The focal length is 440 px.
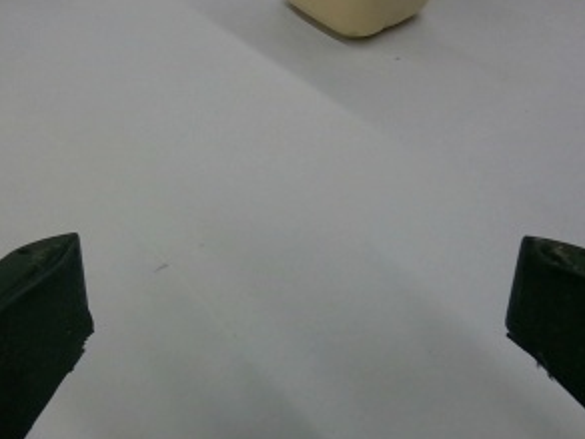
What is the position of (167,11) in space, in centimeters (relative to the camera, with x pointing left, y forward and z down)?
(8.6, 29.2, -14.3)

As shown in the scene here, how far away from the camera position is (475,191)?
215 mm

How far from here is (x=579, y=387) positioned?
79 millimetres

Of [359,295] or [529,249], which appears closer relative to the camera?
[529,249]

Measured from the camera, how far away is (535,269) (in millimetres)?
85

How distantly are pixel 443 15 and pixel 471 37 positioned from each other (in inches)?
1.19

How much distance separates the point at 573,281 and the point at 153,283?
0.14 m

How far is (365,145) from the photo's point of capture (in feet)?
0.75

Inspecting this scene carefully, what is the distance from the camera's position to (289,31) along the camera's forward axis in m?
0.29

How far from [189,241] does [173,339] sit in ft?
0.14

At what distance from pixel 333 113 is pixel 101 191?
0.13 meters

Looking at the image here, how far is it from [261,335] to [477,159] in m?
0.14

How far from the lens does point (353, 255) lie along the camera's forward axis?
0.614 feet

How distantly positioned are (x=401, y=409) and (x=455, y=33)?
0.826 ft

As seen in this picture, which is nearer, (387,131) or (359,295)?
(359,295)

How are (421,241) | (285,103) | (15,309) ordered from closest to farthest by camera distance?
(15,309) < (421,241) < (285,103)

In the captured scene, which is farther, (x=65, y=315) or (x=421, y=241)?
(x=421, y=241)

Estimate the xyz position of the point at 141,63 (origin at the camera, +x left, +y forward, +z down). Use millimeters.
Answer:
(91, 256, -94)

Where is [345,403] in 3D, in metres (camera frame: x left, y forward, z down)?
(-0.018, 0.151, 0.064)

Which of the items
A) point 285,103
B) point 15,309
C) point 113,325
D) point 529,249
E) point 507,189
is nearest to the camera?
point 15,309

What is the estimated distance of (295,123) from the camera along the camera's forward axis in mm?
234

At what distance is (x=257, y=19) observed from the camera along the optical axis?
0.965 ft

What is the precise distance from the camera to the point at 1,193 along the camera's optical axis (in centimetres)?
18.9
